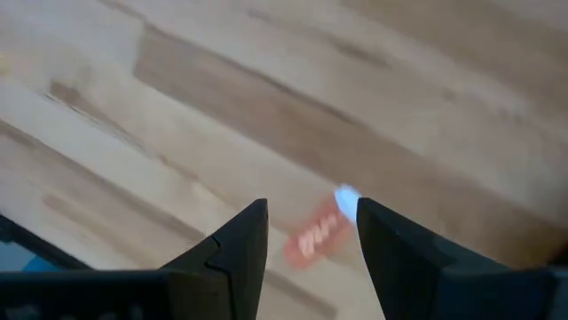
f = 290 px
Q1. For the pink-red medicine bottle located at (318, 235), what's the left/right correction for the gripper? I need it in cm. Roughly is fine.
A1. right by 1 cm

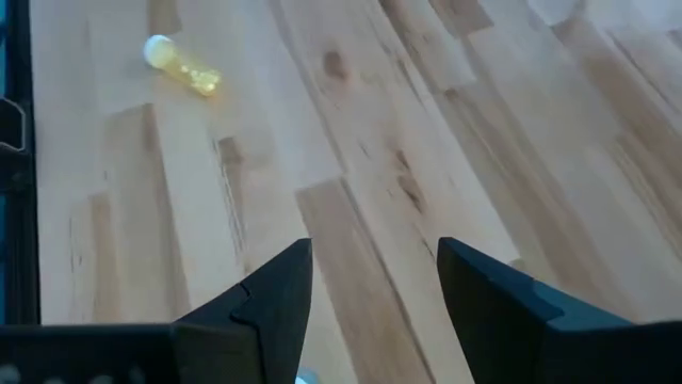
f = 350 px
Q2. For the yellow bottle located at (181, 66), what's the left/right correction for the gripper? I need it in cm. Roughly is fine.
A2. left by 16 cm

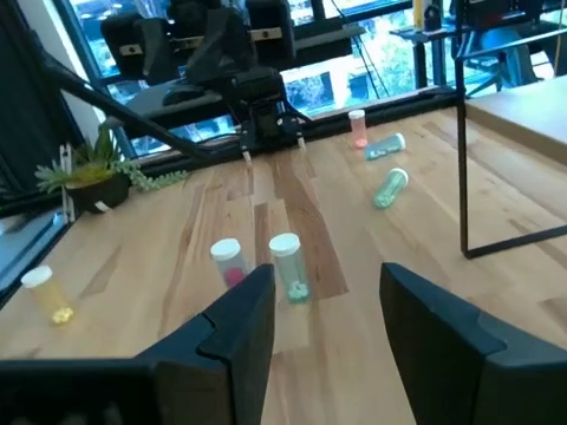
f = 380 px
Q3. For the teal bottle located at (287, 266), what's the left/right correction for the gripper? I need it in cm. Roughly is fine.
A3. left by 2 cm

